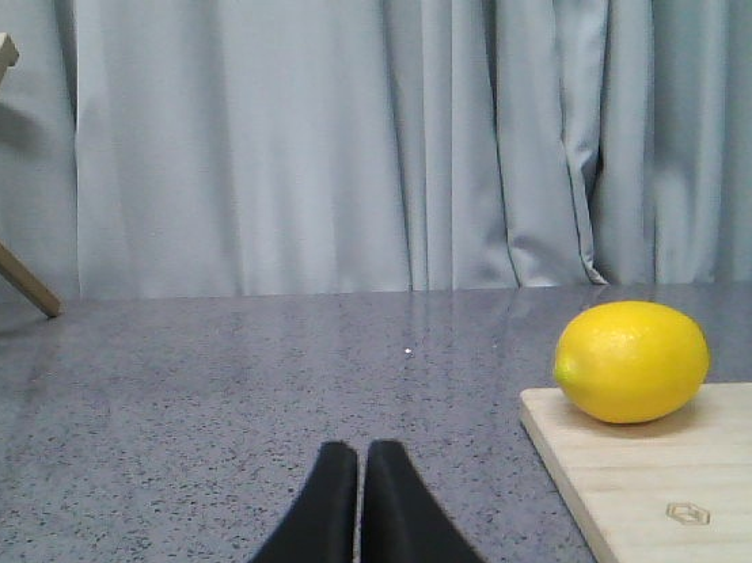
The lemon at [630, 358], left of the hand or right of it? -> right
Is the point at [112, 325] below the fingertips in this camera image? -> no
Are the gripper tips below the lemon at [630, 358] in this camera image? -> yes
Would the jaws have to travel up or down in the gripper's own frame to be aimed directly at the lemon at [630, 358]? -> down
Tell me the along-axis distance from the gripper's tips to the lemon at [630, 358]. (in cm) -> 20.6 centimetres
